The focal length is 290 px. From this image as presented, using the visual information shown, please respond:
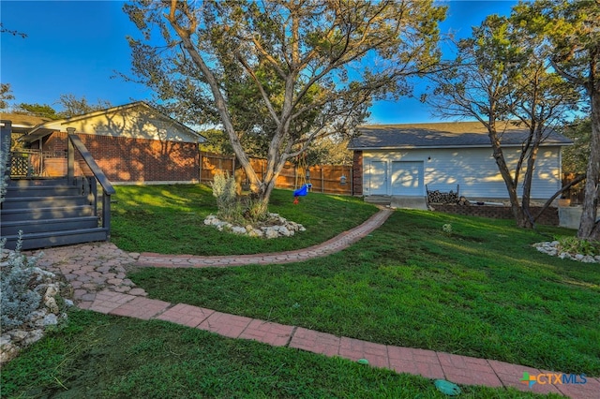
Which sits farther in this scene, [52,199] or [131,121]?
[131,121]

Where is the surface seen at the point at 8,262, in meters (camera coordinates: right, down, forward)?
(-2.96, 0.64, 2.94)

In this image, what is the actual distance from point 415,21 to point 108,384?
7594 millimetres

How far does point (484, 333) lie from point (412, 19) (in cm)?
621

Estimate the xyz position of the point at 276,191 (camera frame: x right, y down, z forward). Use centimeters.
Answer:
(-127, -42, 1530)

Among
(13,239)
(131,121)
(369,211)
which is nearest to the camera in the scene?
(13,239)

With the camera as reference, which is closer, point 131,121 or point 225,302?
point 225,302

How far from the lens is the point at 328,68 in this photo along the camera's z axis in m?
6.62

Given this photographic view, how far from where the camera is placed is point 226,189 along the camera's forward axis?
24.9 ft

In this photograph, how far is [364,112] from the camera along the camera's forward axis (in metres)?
8.64

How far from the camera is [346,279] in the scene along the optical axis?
13.1 feet

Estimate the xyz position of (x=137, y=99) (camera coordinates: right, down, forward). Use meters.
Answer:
(-7.86, -4.83, 13.98)

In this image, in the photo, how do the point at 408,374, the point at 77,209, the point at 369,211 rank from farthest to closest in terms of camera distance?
the point at 369,211 → the point at 77,209 → the point at 408,374

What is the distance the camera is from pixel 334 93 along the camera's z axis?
26.2 feet

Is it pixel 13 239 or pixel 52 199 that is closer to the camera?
pixel 13 239

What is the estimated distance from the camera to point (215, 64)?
9.23 meters

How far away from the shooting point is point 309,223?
27.2ft

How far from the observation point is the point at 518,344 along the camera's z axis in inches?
99.6

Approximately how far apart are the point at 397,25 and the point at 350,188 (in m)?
11.5

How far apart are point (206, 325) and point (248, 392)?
99cm

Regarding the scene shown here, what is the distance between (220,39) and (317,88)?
312 centimetres

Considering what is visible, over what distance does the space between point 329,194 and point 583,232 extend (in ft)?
36.3

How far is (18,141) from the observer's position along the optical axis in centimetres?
1661
